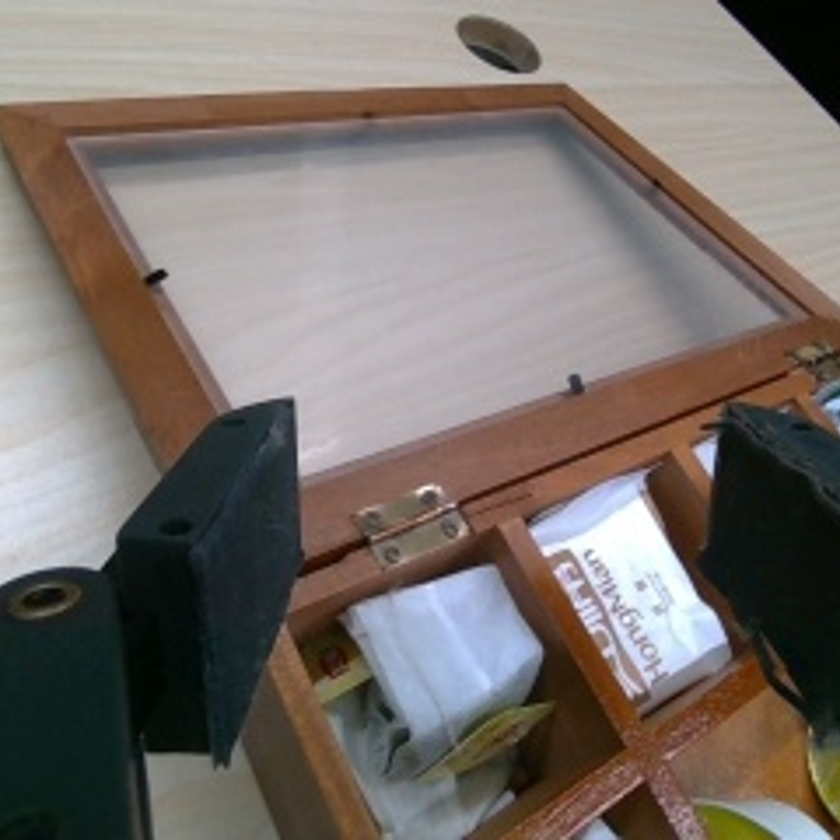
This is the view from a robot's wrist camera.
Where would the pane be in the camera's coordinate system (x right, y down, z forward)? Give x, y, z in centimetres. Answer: (-0.9, -6.1, 29.6)
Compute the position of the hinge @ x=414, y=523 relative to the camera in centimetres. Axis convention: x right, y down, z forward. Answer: (-0.7, 2.3, 17.5)
